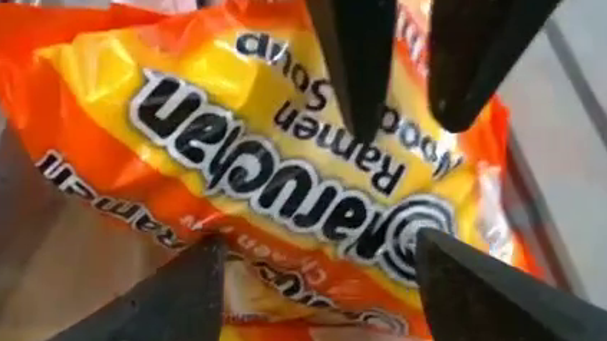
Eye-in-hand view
Operator: is the spot at pixel [45, 274] closer than 10 cm to the camera
Return a boolean.
Robot: false
Operator: Is the spot at pixel [401, 231] less than 5.9 cm from the camera? Return a boolean.
Robot: false
Operator: Distance from the spot at pixel [309, 270] to the spot at pixel [193, 20] in cm? Reply in plain English.
Robot: The segment joining the spot at pixel [193, 20] and the spot at pixel [309, 270] has a length of 6.5 cm.
Operator: Range to the spot at pixel [309, 270] in cm? Reply in plain English.
Robot: In this image, the depth of the spot at pixel [309, 270] is roughly 11.7 cm.
Operator: Depth of the spot at pixel [89, 267] from the viewer in cm? Reply in plain English.
Robot: The distance from the camera to the spot at pixel [89, 267] is 15.6 cm.
Operator: Estimate the distance from the camera to the spot at pixel [398, 291]. [cm] Reply in plain English.
Robot: The spot at pixel [398, 291] has a depth from the camera of 12.1 cm.
Operator: Quick sanity check: the spot at pixel [478, 47] more than 5 cm out from the camera? Return a boolean.
Robot: true
Operator: How far into the scene is the spot at pixel [193, 20], counting from the camera in cm? Reply in plain English.
Robot: From the viewpoint of this photo, the spot at pixel [193, 20] is 10.3 cm away.
